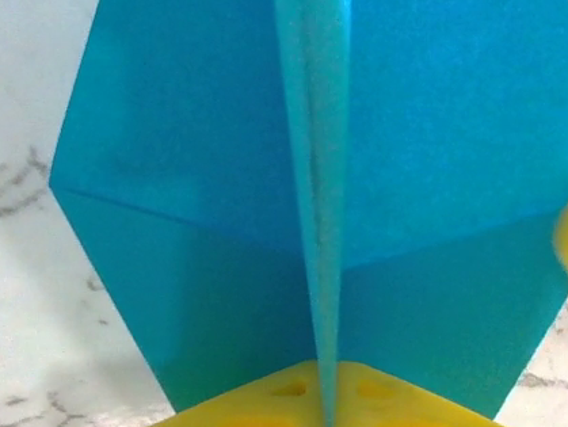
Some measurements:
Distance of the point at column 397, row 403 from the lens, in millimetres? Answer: 73 mm.
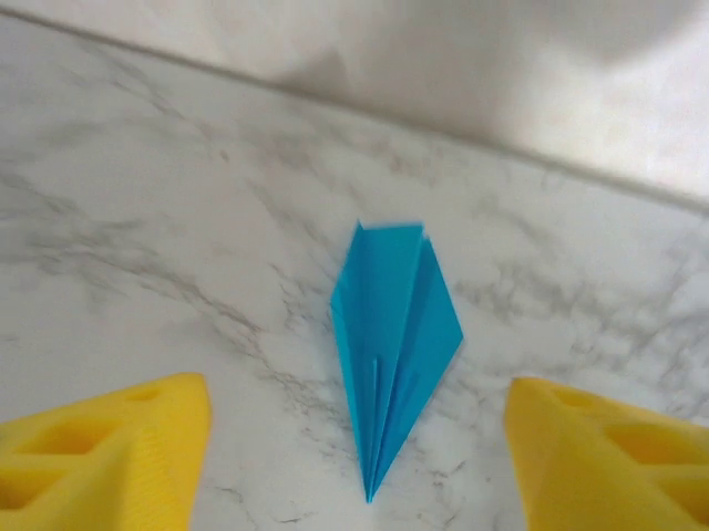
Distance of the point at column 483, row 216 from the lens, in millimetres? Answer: 416 mm.
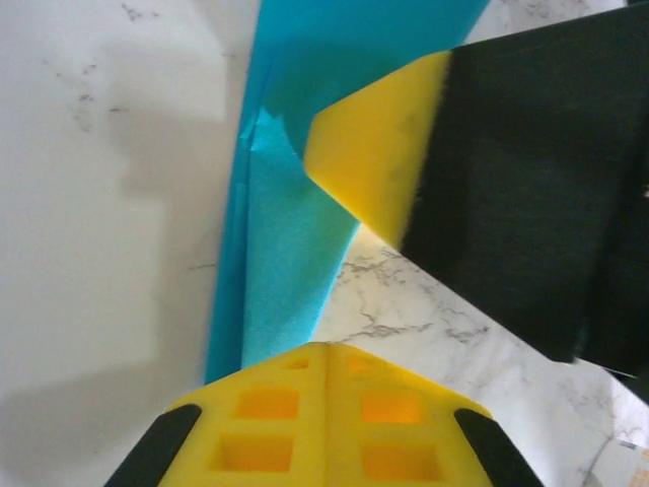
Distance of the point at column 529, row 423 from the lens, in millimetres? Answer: 201 mm.
